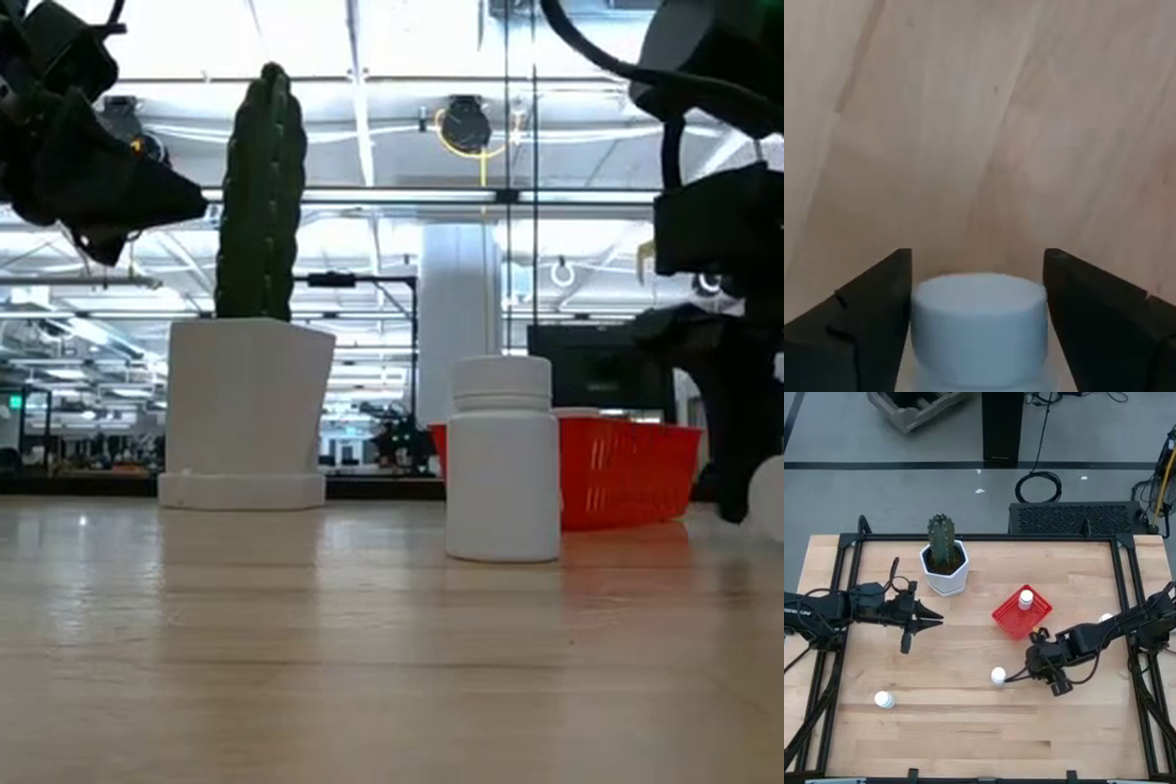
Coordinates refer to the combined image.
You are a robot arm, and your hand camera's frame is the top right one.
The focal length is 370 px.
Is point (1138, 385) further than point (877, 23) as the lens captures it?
No

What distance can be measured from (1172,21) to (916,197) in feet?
0.326

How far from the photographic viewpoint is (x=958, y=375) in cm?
8.2

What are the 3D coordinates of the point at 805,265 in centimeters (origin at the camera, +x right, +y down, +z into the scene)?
(-5.4, 2.1, 10.7)

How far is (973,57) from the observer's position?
113mm

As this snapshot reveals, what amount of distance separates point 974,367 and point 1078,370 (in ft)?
0.080

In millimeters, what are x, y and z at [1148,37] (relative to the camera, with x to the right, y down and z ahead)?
(53, -51, 123)

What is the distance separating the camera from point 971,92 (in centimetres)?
11.3

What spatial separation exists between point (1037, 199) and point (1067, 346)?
0.045 m

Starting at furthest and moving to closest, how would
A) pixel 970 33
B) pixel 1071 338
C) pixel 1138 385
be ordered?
pixel 970 33
pixel 1071 338
pixel 1138 385

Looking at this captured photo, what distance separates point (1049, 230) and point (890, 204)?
0.169 ft

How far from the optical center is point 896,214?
0.111 meters

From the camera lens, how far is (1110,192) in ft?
0.405

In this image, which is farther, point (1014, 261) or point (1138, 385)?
point (1014, 261)

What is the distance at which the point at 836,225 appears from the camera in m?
0.108

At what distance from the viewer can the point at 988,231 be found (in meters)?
0.117

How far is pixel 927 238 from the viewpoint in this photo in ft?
0.371
